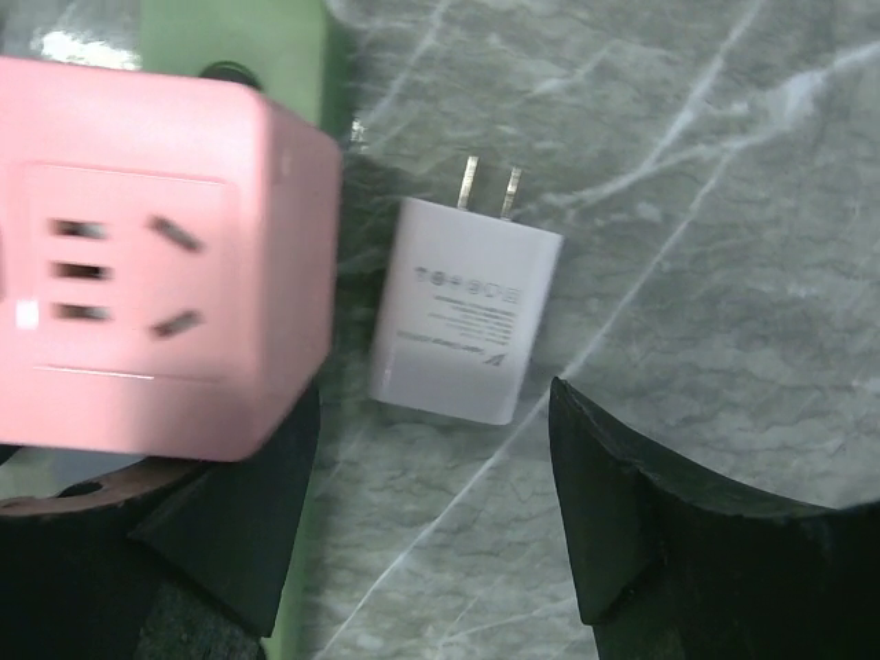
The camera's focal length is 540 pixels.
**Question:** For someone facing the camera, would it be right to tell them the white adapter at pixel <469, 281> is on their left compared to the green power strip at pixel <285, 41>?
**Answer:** Yes

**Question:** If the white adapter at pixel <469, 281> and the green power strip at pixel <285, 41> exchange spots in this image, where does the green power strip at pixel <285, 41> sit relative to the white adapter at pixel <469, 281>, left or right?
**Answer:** Right

